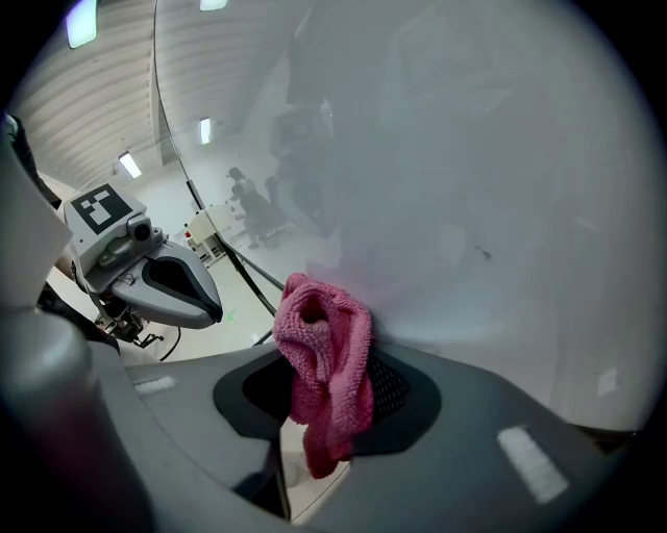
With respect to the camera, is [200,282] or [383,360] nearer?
[383,360]

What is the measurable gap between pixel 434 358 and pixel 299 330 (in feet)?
0.244

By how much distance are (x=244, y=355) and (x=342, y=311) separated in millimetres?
63

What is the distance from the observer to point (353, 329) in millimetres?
92

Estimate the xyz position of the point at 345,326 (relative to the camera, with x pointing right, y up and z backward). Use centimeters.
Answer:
(0.9, -4.0, -9.3)

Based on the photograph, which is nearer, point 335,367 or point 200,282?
point 335,367

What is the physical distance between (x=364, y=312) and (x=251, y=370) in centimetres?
7.1

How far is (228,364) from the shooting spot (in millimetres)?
61

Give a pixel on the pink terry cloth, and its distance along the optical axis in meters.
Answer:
[329, 364], 0.080 meters

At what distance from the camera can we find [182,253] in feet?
0.476

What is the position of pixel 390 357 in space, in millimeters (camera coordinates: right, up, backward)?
(33, -54, -77)

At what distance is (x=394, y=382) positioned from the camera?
2.71 inches

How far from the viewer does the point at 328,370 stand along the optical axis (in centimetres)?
8.0

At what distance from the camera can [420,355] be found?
74 millimetres

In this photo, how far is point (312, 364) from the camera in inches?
3.17

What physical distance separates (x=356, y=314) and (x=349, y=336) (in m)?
0.014

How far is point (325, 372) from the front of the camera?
3.14 inches
